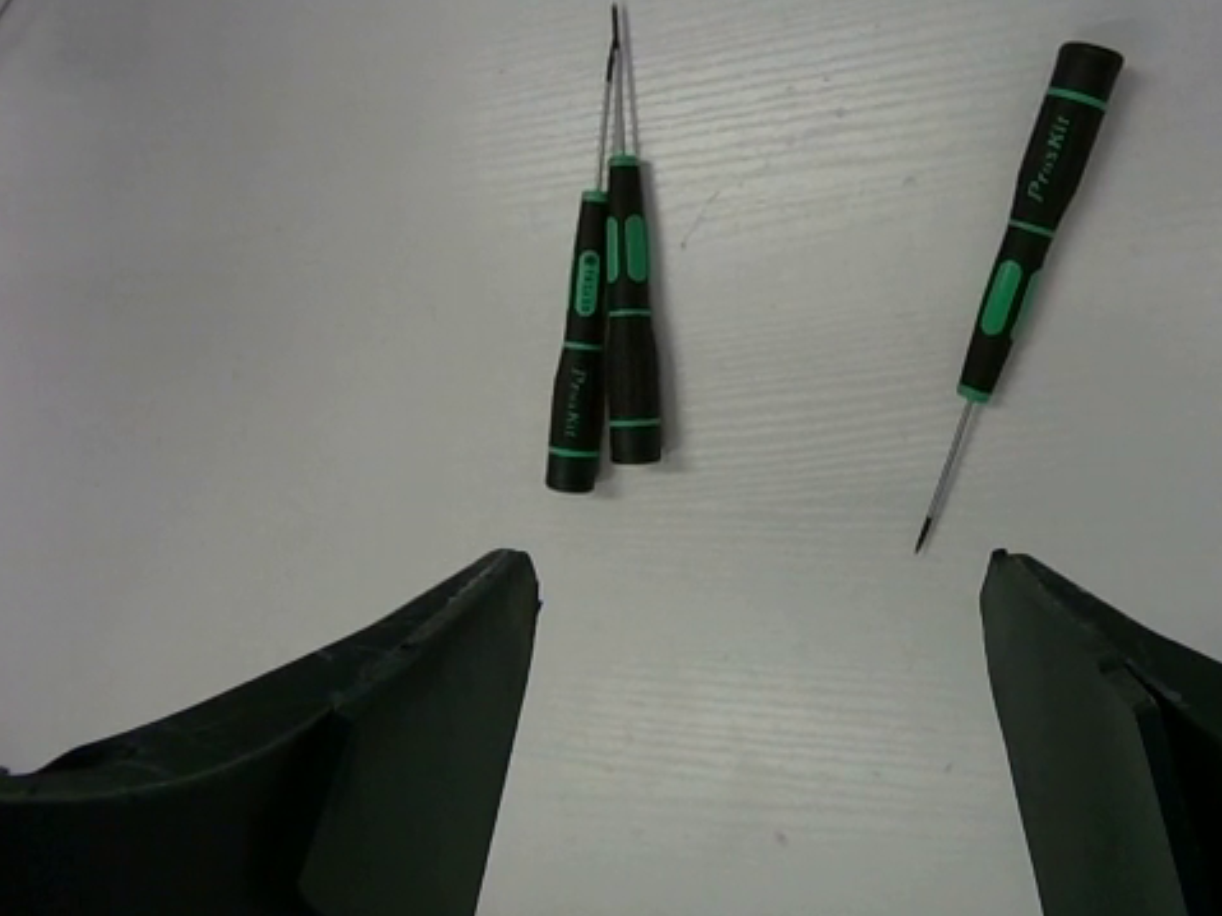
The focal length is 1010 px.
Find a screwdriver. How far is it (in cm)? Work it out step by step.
Position in the image: (1088, 67)
Endpoints: (916, 552), (1094, 46)
Size in pixels = √((1094 − 916)² + (552 − 46)²) = 536 px
Real size ≈ 14.6 cm
Distance from the camera = focal length × real size / size in pixels = 1010 × 14.6 / 536 = 27.5 cm
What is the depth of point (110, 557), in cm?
43.6
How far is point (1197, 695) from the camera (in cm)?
8.8
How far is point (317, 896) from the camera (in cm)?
8.0
